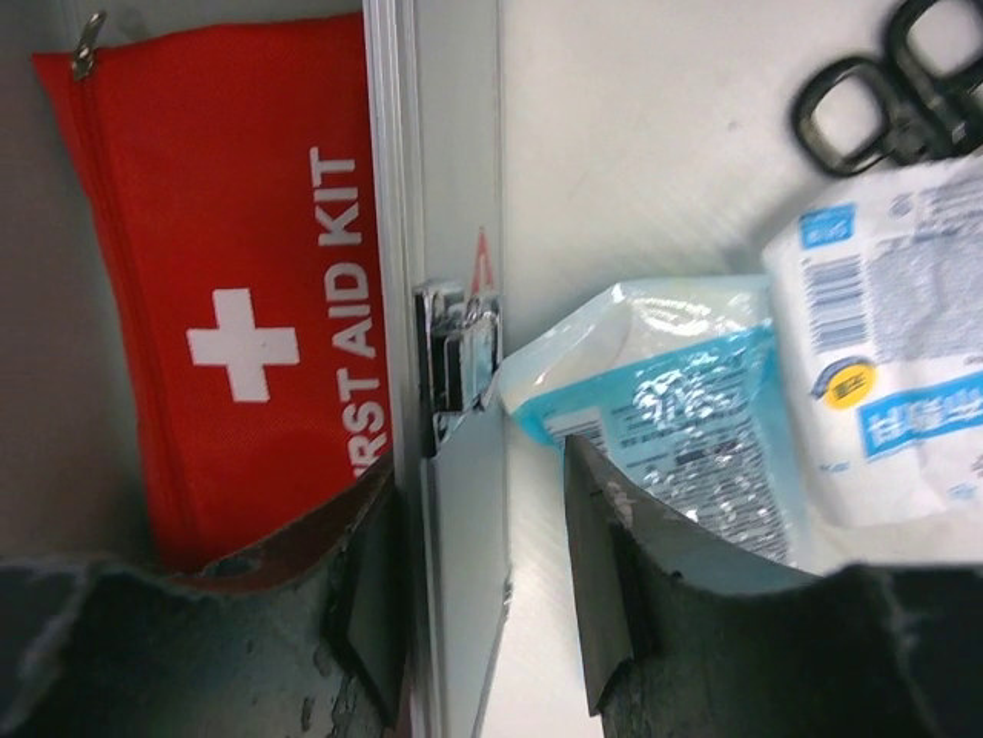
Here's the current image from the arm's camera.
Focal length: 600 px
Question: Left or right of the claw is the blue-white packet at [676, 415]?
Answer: Right.

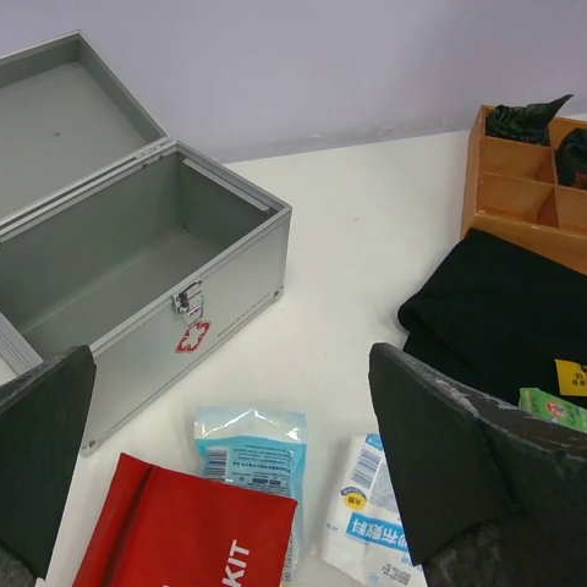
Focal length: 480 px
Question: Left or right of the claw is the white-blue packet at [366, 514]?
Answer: Right.

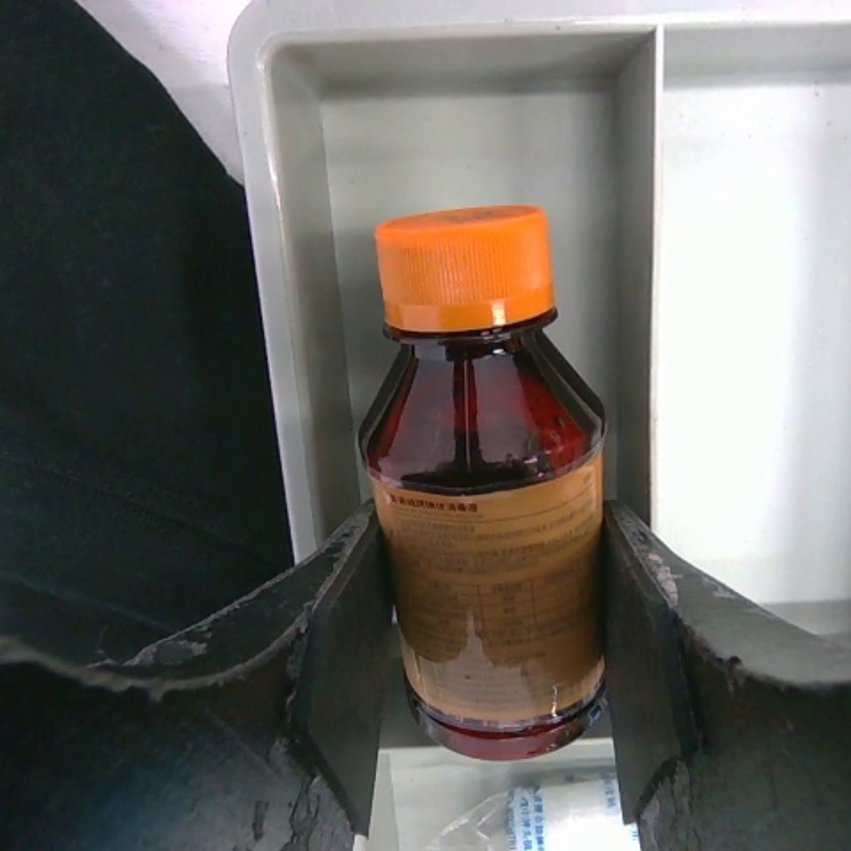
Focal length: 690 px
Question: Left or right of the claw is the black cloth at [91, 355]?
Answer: Left.

